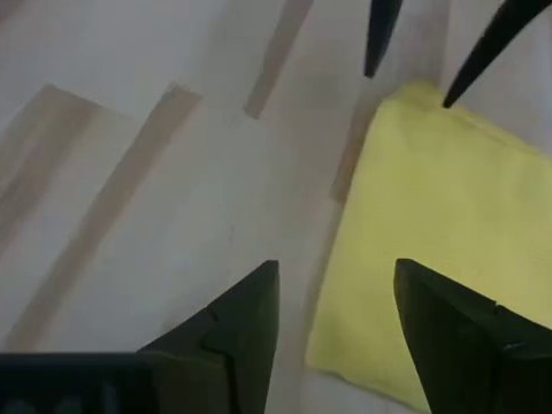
> how far in front of the tool tip is the yellow cloth located at (544, 235), along the approach
Use millimeters. No need to be exact. Leave out the unit.
85
> side-to-side offset of the yellow cloth located at (544, 235) from fingertips
Use millimeters. No need to be exact. Leave out the unit. Use signs: + is right.
+122
